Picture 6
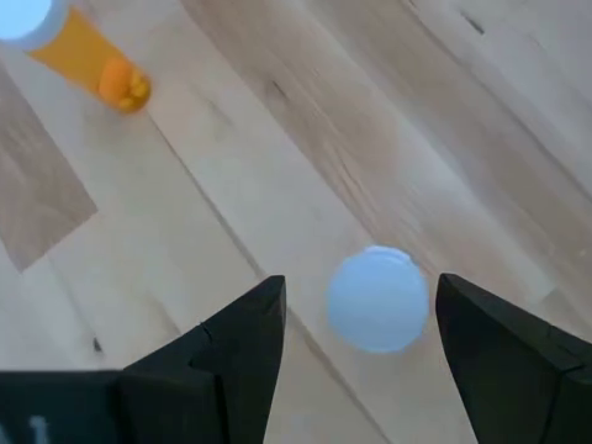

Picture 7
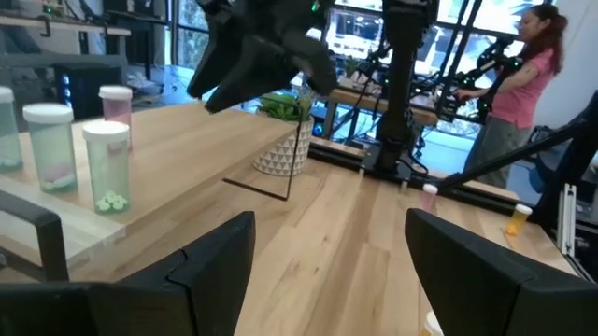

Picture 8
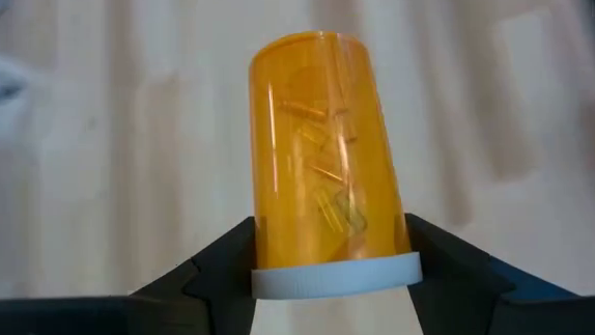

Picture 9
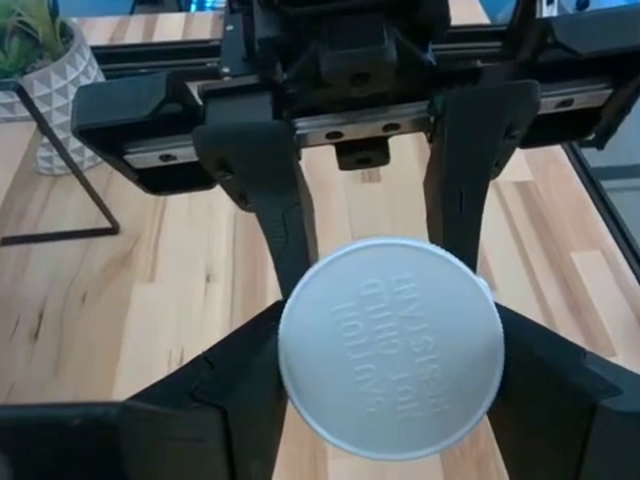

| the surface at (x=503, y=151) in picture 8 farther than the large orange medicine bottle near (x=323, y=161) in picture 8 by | 138 millimeters. |
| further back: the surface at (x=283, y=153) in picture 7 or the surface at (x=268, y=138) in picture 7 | The surface at (x=283, y=153) in picture 7. |
